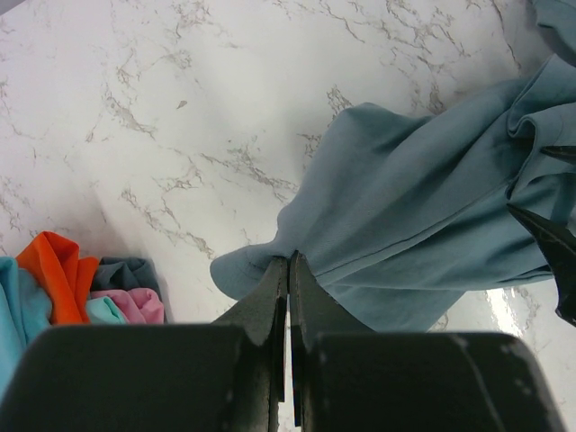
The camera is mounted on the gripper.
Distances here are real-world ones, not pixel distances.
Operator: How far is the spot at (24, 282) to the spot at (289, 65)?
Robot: Close to 30.7 centimeters.
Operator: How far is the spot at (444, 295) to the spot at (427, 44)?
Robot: Close to 22.6 centimeters.
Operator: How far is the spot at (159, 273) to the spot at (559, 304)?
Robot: Close to 34.3 centimeters.
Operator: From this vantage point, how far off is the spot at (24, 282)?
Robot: Approximately 30.5 centimeters.
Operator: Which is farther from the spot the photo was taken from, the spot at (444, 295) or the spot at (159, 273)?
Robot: Farther: the spot at (159, 273)
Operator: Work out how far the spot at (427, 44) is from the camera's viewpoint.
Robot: 31.1 centimeters, roughly.
